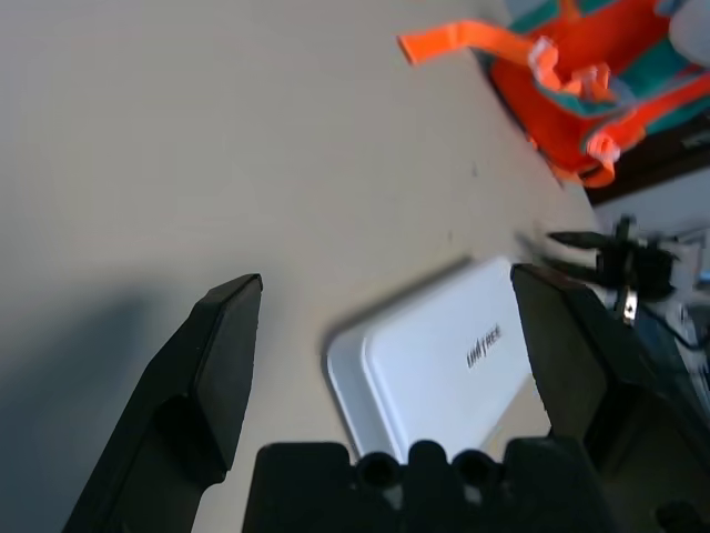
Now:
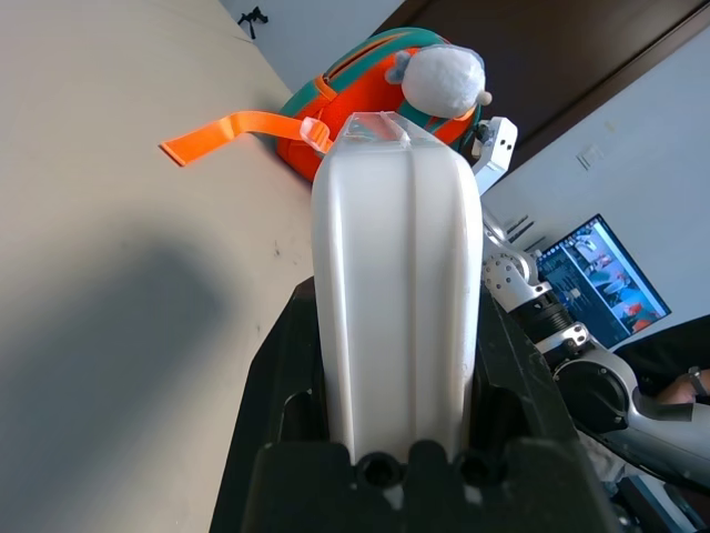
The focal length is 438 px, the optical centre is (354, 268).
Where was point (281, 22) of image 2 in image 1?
out of view
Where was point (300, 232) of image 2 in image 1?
[495, 161]
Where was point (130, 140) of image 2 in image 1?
[376, 26]
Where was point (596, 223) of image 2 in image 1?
out of view
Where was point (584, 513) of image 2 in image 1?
on the gripper
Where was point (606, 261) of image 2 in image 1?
out of view
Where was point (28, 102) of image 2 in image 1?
out of view
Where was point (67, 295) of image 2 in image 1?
[316, 148]
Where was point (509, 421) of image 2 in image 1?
on the gripper
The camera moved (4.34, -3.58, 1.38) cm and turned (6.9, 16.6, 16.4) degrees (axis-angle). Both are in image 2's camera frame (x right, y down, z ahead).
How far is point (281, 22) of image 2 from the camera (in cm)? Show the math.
Match in image 1: out of view, so can't triangulate
Depth ≈ 231.7 cm
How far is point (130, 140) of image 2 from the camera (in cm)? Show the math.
Match in image 1: (376, 26)
Lens distortion: small
Without the rotation = (376, 26) rotated by (-6.9, -16.6, -16.4) degrees = (189, 102)
Shift in x = 189 − 130 = 59 px
Pixels from centre = 189 − 354 = -165 px
Depth = (focal length × move right − pixels from centre × move ahead) ÷ shift = (438 × 4.34 − (-165) × 1.38) ÷ 59 = (1900.92 − (-227.7)) ÷ 59 = 2128.62 ÷ 59 = 36.1 cm
